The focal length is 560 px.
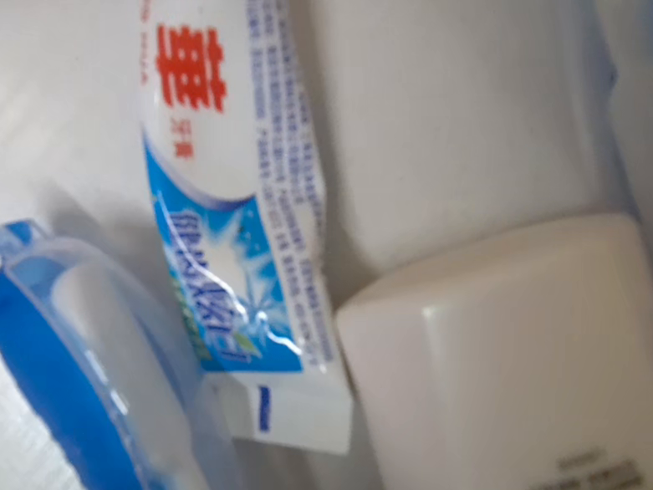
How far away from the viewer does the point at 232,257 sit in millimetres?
81

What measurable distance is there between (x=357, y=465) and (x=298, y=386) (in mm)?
23

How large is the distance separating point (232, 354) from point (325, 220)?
26mm

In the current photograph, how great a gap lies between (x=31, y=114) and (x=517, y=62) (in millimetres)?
77

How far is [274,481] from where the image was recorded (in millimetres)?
94

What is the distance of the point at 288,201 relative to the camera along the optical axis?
0.270 ft

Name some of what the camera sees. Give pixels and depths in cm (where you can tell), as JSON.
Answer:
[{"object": "toothpaste tube", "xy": [213, 104], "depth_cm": 8.0}, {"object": "white bottle", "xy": [559, 451]}, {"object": "blue toothbrush", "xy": [100, 407]}]

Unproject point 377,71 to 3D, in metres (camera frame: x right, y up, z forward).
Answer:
(0.007, 0.025, 0.093)

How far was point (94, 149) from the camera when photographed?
87 millimetres

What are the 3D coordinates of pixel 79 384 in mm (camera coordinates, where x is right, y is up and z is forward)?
(-32, -17, 67)

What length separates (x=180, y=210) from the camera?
0.081 metres

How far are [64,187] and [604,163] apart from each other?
0.280ft

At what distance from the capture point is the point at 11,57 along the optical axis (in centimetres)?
8.4

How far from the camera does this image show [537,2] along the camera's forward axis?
3.76 inches

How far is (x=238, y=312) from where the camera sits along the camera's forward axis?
0.263ft
